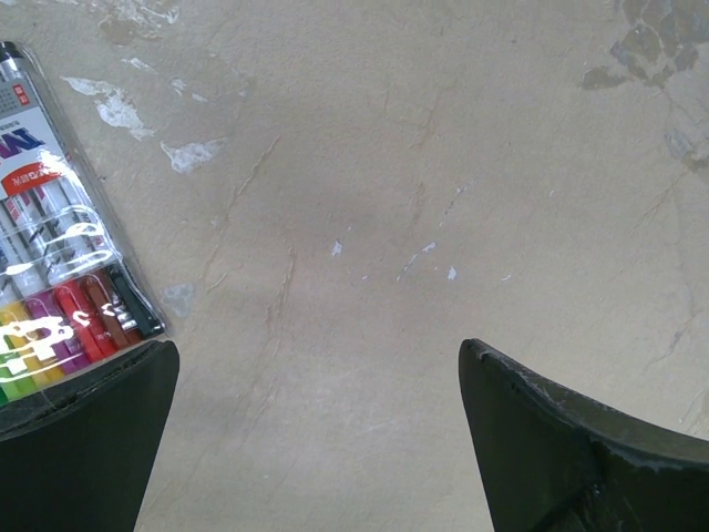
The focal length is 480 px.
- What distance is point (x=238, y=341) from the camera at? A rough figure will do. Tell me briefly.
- 10 inches, roughly.
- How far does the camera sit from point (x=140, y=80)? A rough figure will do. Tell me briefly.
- 9 inches or so.
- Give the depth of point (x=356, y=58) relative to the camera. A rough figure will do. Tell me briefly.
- About 10 inches from the camera.
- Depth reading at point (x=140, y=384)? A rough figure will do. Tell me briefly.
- Roughly 5 inches.
